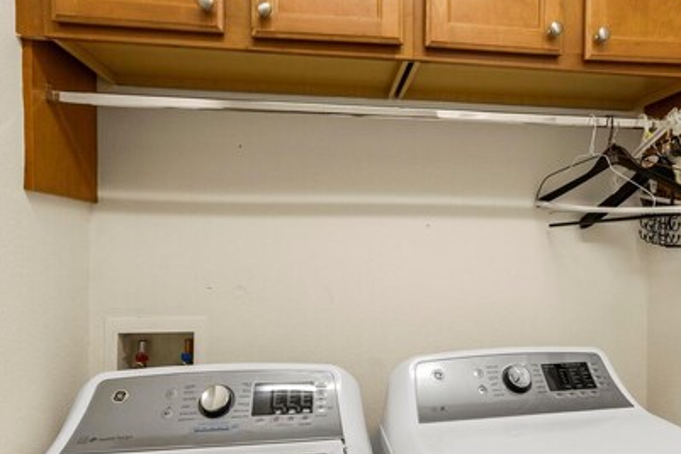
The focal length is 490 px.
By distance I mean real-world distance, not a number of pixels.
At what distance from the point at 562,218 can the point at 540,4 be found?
70cm

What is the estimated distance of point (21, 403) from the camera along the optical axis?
1.08 metres

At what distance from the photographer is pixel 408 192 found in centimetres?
153

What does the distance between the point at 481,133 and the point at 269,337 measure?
0.92m

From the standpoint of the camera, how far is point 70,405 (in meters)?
1.32

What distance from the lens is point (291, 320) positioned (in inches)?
58.3

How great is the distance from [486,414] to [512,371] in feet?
0.44

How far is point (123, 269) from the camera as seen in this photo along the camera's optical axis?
1.47m

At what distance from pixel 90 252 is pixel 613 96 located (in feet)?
5.33

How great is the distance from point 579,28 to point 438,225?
66cm

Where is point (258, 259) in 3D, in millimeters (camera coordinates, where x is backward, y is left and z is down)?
(-1490, 235, 101)

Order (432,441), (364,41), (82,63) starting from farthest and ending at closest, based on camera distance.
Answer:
1. (82,63)
2. (364,41)
3. (432,441)

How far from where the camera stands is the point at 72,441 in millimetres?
1064

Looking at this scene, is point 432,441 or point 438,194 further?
point 438,194

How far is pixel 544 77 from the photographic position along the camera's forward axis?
4.25 feet

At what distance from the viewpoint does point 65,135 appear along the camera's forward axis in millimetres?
1287

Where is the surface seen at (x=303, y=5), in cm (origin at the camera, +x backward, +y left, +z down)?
(-111, 7, -48)

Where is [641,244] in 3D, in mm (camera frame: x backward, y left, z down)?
(-1548, -1029, 57)

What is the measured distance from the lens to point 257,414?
1100 millimetres

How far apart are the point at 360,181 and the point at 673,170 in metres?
0.85

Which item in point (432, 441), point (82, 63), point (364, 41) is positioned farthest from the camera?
point (82, 63)

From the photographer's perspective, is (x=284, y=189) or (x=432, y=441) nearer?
(x=432, y=441)

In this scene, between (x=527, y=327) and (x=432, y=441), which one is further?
(x=527, y=327)
